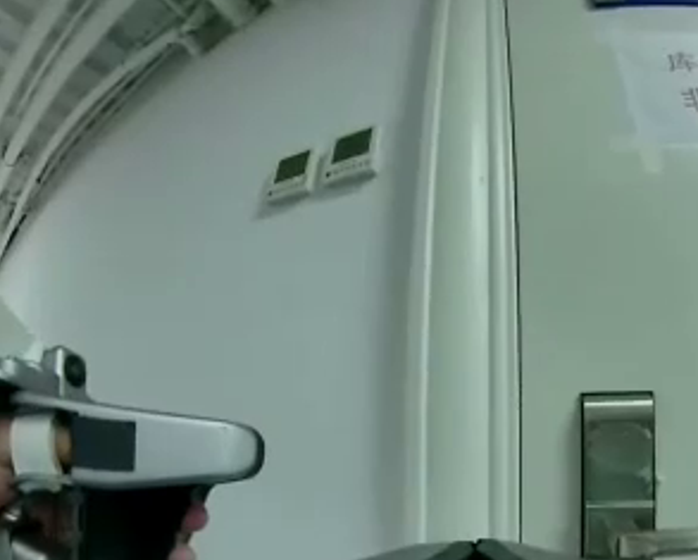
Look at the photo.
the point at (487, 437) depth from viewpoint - 29.3 centimeters
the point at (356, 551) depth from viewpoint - 33.3 centimeters
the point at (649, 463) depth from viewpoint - 20.8 centimeters
